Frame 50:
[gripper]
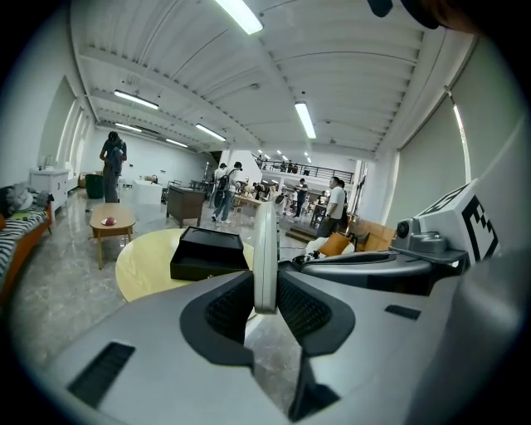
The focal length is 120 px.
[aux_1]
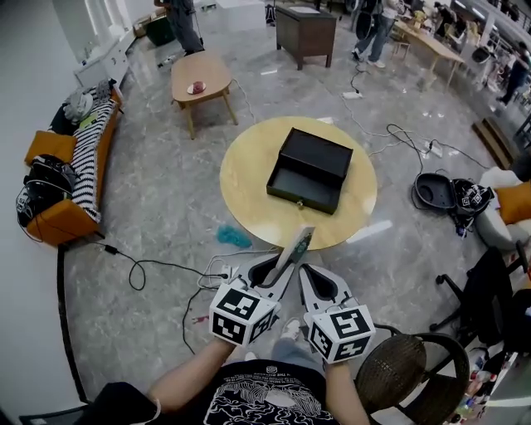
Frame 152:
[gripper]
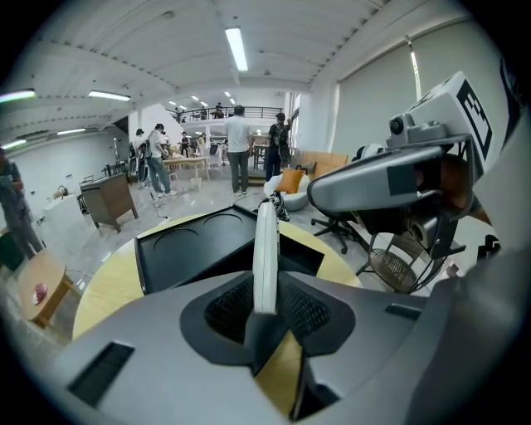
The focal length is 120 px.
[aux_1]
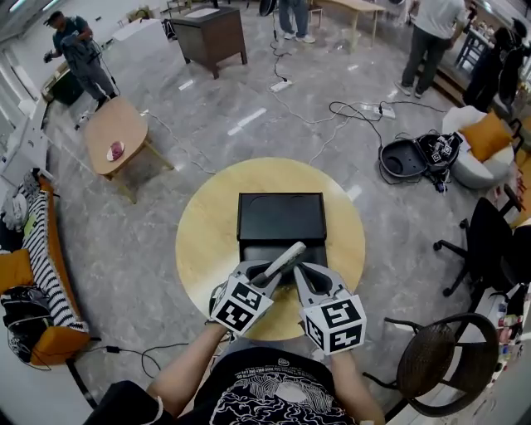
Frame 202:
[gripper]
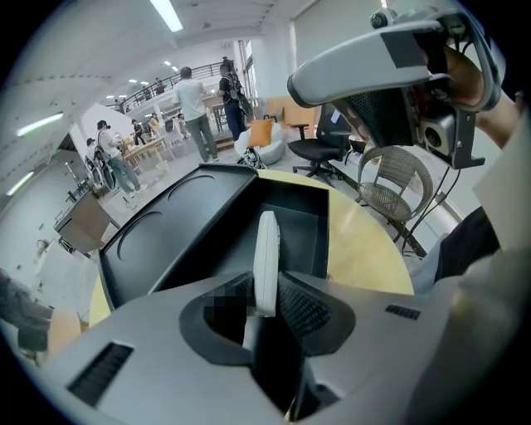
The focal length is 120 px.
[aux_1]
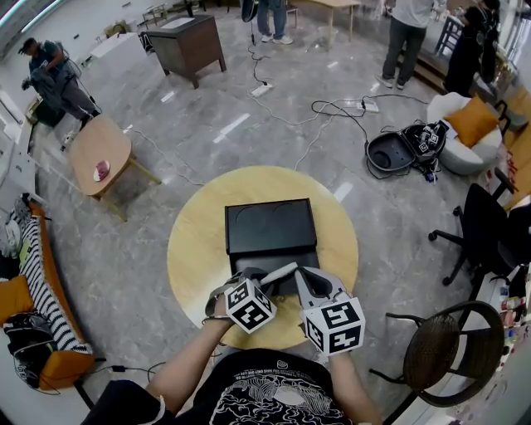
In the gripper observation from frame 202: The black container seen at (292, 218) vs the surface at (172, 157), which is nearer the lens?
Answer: the black container seen at (292, 218)
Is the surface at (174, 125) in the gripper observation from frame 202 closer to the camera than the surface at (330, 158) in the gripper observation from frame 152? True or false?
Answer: false
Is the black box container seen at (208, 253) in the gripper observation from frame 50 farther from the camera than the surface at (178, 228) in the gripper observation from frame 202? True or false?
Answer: true
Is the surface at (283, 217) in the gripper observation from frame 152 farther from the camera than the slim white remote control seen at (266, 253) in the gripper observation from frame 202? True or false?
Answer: true
